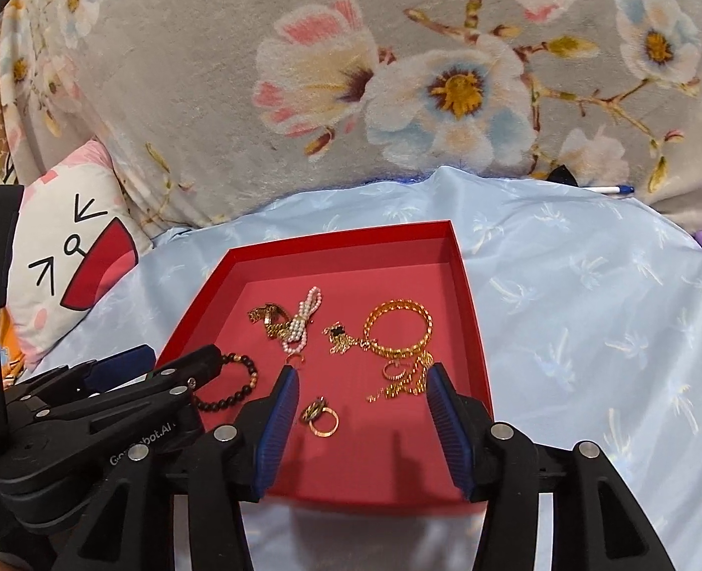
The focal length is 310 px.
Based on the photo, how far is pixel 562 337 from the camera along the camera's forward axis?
202 mm

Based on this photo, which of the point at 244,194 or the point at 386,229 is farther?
the point at 244,194

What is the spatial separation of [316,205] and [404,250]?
0.184 metres

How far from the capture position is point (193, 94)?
34.2cm

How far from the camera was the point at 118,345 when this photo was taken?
12.66 inches

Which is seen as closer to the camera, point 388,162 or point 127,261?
point 388,162

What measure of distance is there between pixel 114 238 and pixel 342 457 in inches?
21.04

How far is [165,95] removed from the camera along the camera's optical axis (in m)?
0.340

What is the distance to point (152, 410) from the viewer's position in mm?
79

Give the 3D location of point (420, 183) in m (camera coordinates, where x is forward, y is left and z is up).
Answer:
(0.399, -0.094, 0.140)

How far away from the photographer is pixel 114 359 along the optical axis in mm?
144

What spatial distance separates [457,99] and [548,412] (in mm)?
346

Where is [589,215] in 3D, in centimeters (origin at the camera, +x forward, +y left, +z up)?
(26.8, -26.9, 8.2)

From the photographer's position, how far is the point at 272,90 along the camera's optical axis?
33.7cm

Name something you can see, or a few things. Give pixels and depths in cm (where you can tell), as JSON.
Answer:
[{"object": "gold bangle", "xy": [401, 328]}, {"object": "pen", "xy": [608, 189], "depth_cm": 32.0}, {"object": "red tray", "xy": [475, 341], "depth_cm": 17.5}, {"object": "pearl strand", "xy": [303, 318]}, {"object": "gold chain", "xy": [403, 381]}, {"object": "dark bead bracelet", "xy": [234, 386]}]

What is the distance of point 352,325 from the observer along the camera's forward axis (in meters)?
0.268

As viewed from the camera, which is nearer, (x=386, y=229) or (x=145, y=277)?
(x=386, y=229)

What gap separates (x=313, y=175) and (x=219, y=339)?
0.278 meters
